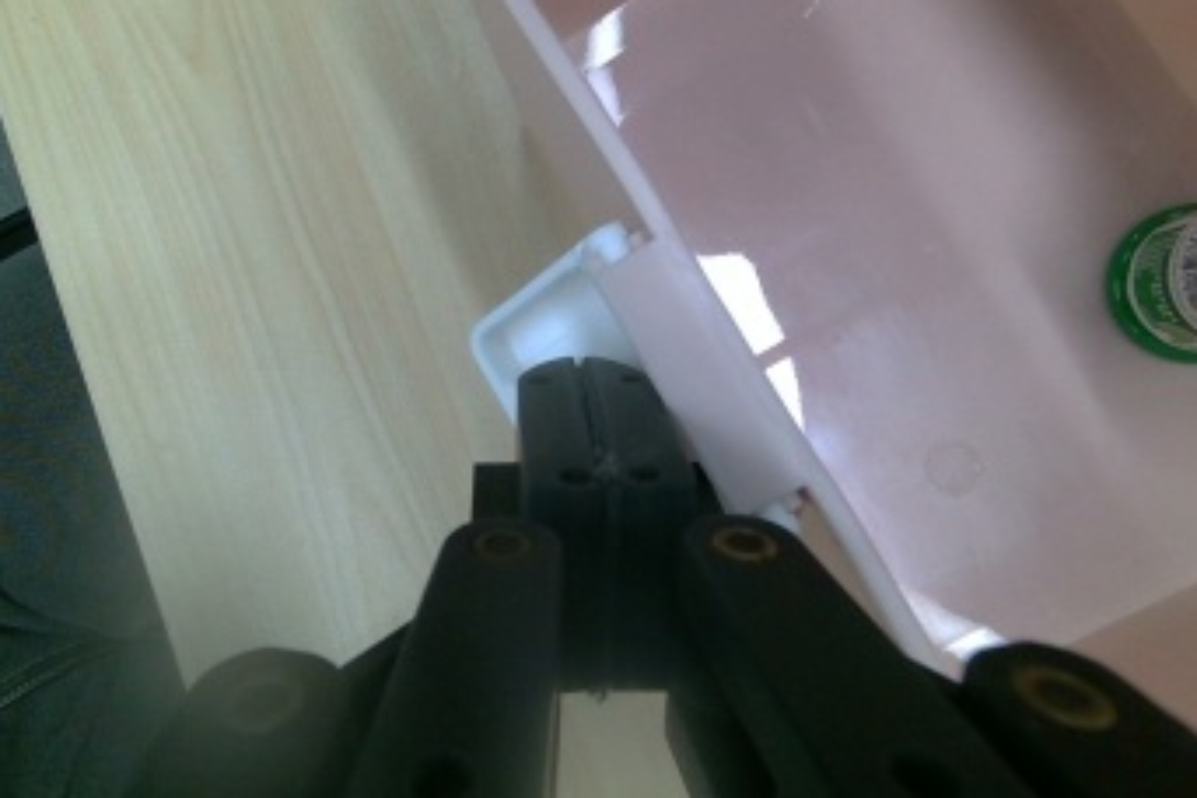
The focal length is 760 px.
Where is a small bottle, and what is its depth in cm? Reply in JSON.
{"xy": [1184, 281], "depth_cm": 17.1}
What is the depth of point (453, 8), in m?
0.228
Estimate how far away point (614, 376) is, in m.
0.115
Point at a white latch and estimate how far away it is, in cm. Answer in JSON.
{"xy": [554, 320], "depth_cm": 13.5}
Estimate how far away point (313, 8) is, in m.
0.234
